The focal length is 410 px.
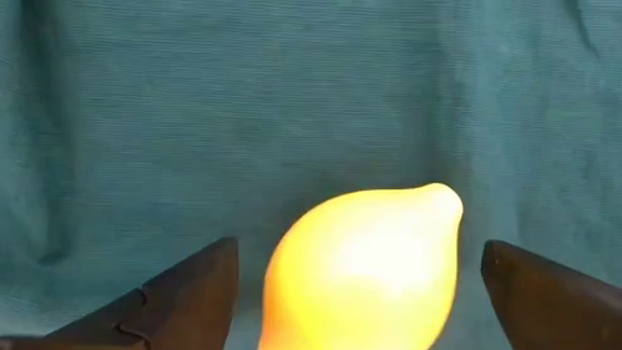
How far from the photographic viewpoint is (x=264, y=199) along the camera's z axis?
11.3 centimetres

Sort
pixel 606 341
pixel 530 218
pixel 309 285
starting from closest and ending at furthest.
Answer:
pixel 606 341 < pixel 309 285 < pixel 530 218

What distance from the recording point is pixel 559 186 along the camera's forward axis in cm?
11.6

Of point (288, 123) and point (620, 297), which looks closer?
point (620, 297)

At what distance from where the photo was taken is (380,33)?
10.6 centimetres

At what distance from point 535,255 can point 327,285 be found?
5.0 cm

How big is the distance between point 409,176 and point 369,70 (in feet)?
0.102

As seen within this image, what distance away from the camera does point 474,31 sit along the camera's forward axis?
0.350 feet

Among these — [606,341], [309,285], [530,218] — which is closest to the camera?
[606,341]

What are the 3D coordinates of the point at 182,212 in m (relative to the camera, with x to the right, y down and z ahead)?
(-0.035, 0.010, 0.112)

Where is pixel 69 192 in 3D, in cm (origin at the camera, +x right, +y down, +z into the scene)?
(-6.4, 0.5, 10.8)

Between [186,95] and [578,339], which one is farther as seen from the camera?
[186,95]

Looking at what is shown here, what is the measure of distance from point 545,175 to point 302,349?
0.083m

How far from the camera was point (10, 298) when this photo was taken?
0.107 meters

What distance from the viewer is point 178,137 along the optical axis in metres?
0.108

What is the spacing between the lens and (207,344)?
0.083 meters

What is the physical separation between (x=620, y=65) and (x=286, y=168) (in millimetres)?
96

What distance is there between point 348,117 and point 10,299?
0.335ft

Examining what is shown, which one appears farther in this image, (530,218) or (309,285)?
(530,218)

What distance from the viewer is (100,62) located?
102 mm

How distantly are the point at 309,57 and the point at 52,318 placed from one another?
0.098 metres

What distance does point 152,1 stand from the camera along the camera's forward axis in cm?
10.0

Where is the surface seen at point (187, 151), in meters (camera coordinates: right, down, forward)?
(-0.033, -0.006, 0.109)
